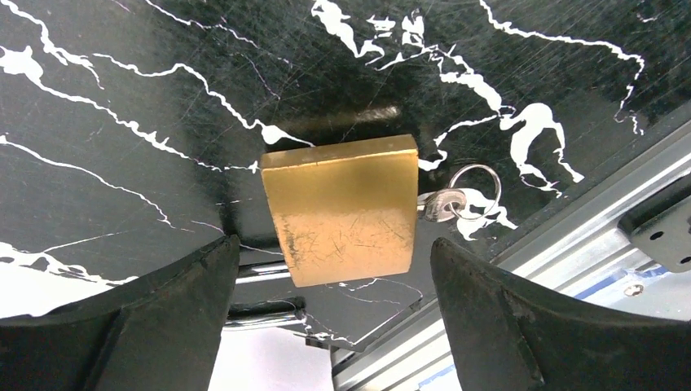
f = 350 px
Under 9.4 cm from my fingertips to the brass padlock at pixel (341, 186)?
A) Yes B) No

A)

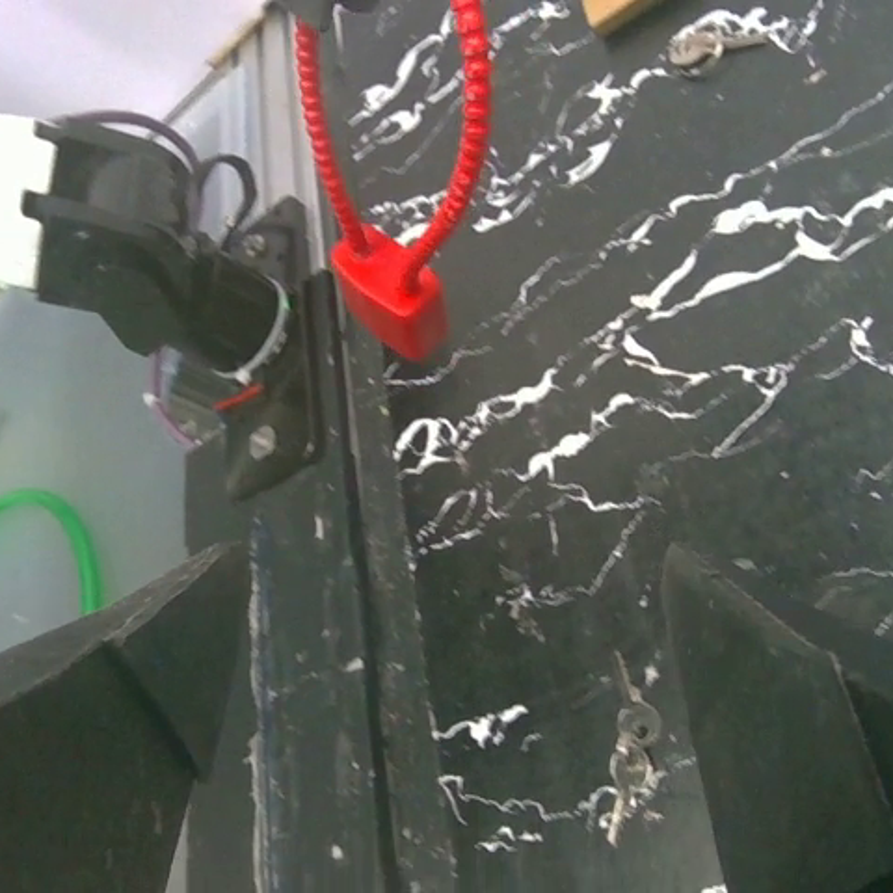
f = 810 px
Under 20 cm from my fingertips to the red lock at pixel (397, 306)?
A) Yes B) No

A)

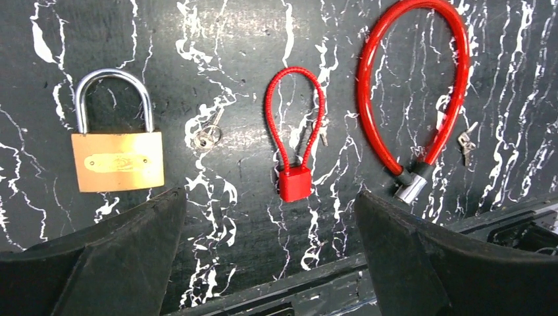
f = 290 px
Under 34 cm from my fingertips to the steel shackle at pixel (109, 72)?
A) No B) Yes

B)

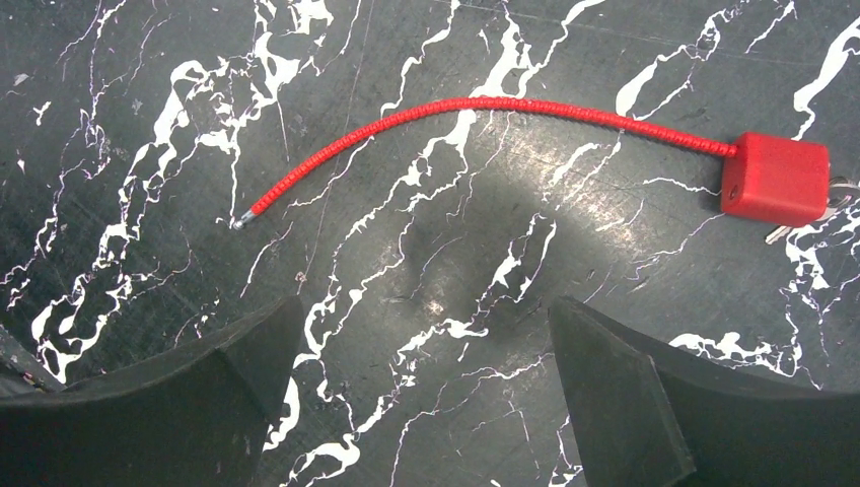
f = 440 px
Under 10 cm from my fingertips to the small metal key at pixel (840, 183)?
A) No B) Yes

A)

